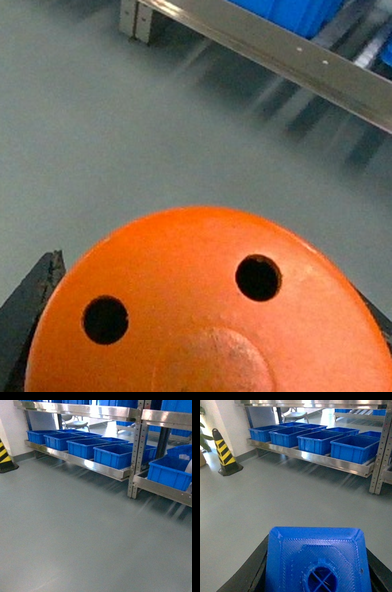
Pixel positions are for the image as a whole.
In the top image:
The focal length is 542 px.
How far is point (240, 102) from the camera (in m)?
1.52
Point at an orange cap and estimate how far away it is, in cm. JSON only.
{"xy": [214, 326], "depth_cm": 6.6}
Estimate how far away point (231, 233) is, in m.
0.07
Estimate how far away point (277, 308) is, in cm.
6.7
